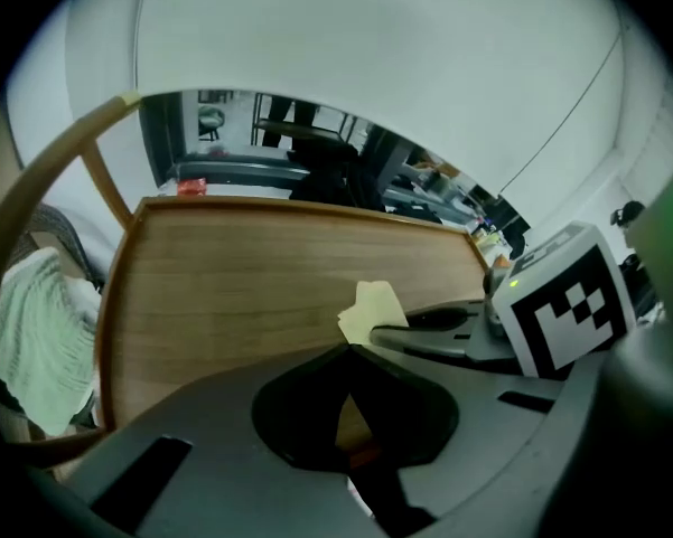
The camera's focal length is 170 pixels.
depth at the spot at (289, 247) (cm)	19.3
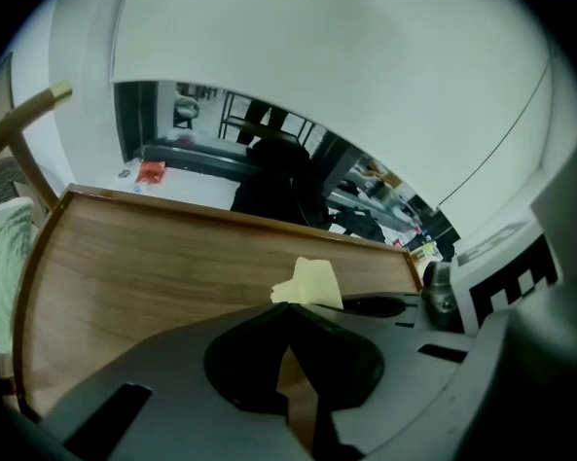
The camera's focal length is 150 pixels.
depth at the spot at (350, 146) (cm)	49.6
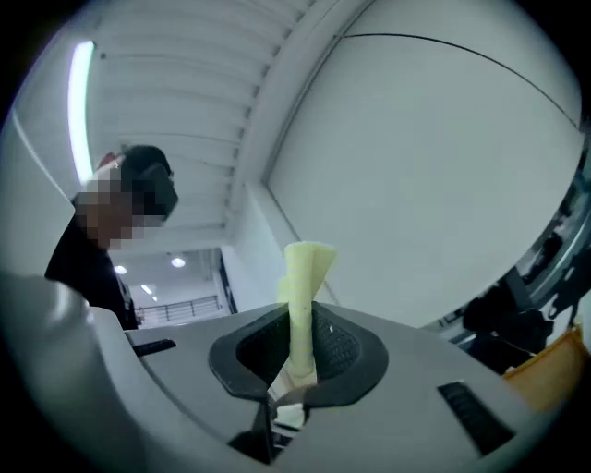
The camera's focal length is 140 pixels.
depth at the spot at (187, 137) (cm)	101.3
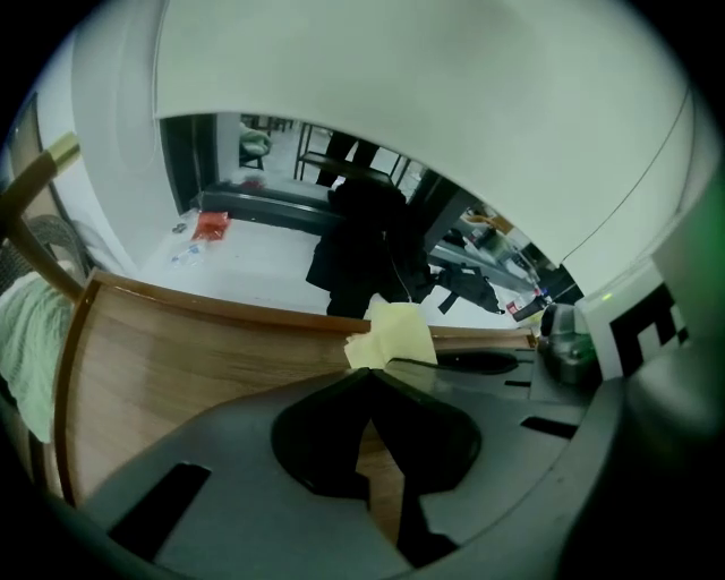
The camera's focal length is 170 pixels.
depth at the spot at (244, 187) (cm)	56.4
